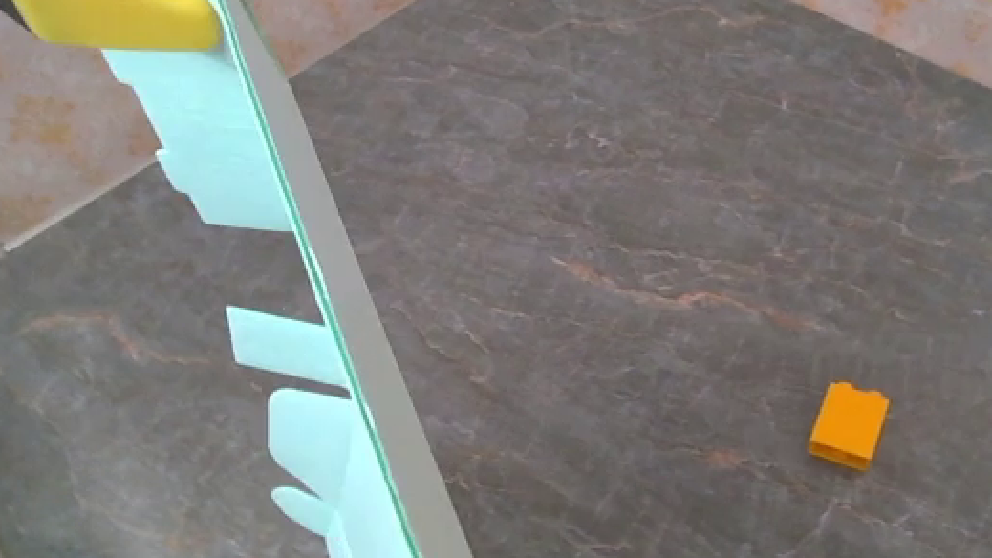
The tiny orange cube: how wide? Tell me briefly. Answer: Side to side, the width of the tiny orange cube is about 3.3 centimeters.
